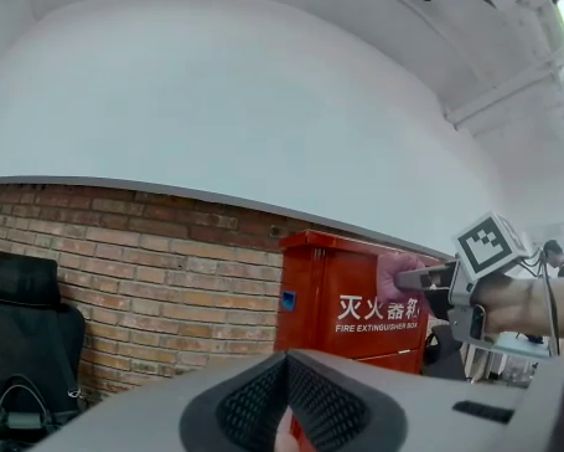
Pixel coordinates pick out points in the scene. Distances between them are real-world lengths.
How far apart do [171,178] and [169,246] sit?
248mm

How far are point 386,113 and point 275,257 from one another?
1.00 metres

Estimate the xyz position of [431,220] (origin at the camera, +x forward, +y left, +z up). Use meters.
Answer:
(0.904, -0.847, 0.060)

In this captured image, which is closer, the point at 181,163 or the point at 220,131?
the point at 181,163

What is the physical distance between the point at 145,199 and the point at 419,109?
1.76 m

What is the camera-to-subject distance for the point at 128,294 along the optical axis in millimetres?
537

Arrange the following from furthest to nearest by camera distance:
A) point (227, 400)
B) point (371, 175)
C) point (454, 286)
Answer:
point (371, 175), point (454, 286), point (227, 400)

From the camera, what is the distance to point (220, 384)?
2.32 inches

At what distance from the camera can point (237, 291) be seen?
66.3cm

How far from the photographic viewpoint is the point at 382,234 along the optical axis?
760 millimetres

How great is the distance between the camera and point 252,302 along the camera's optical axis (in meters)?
0.67

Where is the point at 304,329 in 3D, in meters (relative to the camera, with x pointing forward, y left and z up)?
(0.273, -0.036, -0.168)

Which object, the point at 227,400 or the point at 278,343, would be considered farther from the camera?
the point at 278,343

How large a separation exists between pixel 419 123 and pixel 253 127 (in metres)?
1.16

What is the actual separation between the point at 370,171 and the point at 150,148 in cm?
84.6

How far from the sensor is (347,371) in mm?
67

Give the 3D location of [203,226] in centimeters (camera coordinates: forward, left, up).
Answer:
(67.9, 29.2, 0.3)

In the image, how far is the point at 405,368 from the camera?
29.9cm

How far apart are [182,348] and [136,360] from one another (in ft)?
0.64

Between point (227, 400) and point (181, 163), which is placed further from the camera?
point (181, 163)

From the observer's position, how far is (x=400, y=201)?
0.83 m

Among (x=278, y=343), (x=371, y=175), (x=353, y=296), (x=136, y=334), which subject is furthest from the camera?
(x=371, y=175)

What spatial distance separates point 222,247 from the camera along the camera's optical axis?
684mm
